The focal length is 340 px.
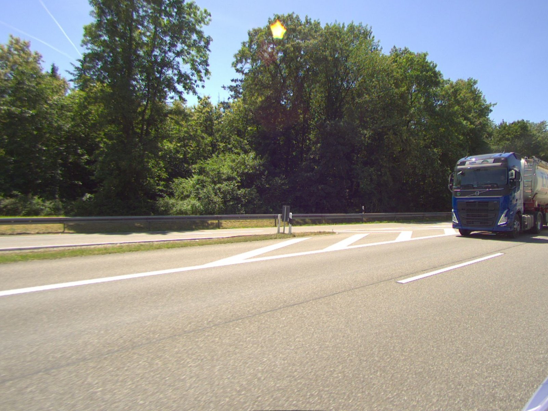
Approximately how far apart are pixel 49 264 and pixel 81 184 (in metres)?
32.5

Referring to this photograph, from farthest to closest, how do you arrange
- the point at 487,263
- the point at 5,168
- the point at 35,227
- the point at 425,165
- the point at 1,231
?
the point at 425,165 → the point at 5,168 → the point at 35,227 → the point at 1,231 → the point at 487,263

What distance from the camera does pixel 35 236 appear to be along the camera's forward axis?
15.8 m

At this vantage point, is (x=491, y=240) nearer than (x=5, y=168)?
Yes

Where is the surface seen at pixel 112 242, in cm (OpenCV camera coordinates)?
(-620, 137, 1348)

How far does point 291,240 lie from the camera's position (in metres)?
13.0

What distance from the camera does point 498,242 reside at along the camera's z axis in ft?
40.0

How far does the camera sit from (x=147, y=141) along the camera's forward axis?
2647 cm

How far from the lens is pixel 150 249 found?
10774 millimetres

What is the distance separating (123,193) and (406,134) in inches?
1014

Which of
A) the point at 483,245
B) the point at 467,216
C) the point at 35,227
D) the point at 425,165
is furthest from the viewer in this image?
the point at 425,165

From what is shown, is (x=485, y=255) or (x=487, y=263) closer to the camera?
(x=487, y=263)

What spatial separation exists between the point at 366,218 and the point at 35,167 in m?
29.8

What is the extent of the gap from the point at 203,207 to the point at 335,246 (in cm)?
1951

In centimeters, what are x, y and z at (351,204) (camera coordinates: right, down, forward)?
(822, -5, 3561)

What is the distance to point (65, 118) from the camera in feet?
96.3

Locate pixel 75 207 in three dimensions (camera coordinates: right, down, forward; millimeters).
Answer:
(-15206, 142, 27000)

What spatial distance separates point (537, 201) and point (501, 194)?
3986 millimetres

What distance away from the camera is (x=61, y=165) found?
115ft

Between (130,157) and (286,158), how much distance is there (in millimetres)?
16542

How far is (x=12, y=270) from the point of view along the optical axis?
763cm

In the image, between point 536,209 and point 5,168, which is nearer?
point 536,209

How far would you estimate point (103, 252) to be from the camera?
10055 mm
